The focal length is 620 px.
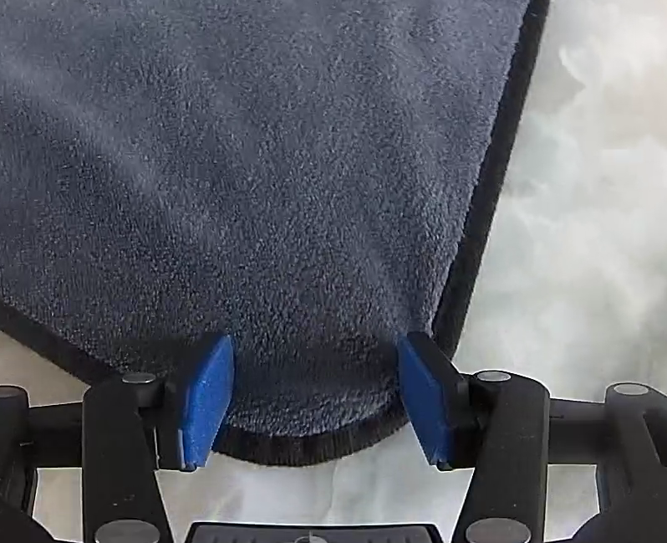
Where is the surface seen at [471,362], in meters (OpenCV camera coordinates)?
(0.039, 0.026, 0.175)

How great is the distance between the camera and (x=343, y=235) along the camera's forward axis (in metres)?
0.178

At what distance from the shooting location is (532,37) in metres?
0.206

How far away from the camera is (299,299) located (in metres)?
0.172

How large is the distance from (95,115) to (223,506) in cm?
12.7

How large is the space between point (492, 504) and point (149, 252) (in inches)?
5.31

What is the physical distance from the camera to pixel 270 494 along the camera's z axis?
0.161 meters

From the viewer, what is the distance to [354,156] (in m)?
0.186

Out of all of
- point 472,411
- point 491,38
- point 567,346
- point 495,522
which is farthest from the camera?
point 491,38

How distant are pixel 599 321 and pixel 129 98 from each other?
166 mm

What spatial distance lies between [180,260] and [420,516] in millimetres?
98

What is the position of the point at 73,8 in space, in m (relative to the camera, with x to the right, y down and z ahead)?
(-0.098, -0.097, 0.205)

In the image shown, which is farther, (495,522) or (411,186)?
(411,186)

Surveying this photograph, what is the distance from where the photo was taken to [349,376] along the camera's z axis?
16.5 centimetres

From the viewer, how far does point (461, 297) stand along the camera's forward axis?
174 mm

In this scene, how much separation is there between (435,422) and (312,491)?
6.2 centimetres

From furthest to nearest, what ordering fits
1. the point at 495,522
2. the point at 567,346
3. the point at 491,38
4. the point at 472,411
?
the point at 491,38 → the point at 567,346 → the point at 472,411 → the point at 495,522

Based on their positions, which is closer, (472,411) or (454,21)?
(472,411)

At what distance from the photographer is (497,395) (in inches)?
4.14

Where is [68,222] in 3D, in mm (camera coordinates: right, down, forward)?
(-80, -14, 177)

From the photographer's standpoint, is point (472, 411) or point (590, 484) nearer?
point (472, 411)

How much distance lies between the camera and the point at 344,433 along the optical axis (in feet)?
0.529

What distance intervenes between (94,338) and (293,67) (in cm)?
10.6
